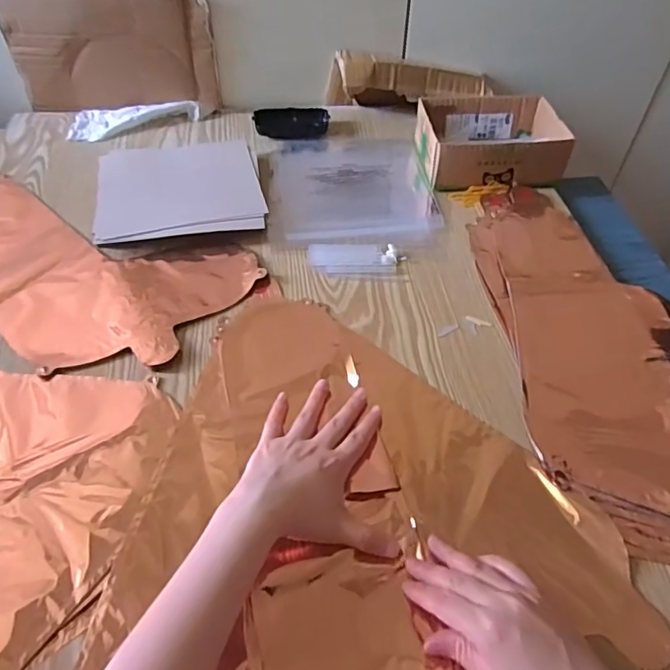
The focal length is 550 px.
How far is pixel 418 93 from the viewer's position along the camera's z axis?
2.718 ft

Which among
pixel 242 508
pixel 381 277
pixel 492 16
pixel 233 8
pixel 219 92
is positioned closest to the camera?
pixel 242 508

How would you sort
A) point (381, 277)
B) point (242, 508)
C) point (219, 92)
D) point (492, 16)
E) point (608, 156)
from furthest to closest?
point (608, 156), point (492, 16), point (219, 92), point (381, 277), point (242, 508)

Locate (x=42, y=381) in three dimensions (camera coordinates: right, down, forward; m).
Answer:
(-0.277, 0.040, 0.532)

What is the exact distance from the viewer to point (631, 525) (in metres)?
0.452

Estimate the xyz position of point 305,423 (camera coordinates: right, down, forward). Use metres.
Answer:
(-0.025, 0.075, 0.492)

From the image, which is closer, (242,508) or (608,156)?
(242,508)

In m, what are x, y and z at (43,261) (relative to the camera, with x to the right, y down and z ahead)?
(-0.336, -0.090, 0.638)

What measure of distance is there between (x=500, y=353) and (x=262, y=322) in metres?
0.248

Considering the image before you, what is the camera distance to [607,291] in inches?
24.02

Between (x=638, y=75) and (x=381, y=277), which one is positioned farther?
(x=638, y=75)

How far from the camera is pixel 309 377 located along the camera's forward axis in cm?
53.8

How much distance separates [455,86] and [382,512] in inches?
26.38

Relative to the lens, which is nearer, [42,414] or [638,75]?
[42,414]

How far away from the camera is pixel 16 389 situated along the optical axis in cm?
52.9

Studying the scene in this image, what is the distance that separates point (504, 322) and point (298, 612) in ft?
1.131

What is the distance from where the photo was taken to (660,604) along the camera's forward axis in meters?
0.416

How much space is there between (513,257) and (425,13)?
0.571 meters

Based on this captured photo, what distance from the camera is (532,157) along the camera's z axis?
70.3cm

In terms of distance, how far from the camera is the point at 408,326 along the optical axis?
580 millimetres

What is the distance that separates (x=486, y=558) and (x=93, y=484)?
1.043 ft

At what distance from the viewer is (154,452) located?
0.489 m

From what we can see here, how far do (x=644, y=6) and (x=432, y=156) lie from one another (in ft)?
1.622
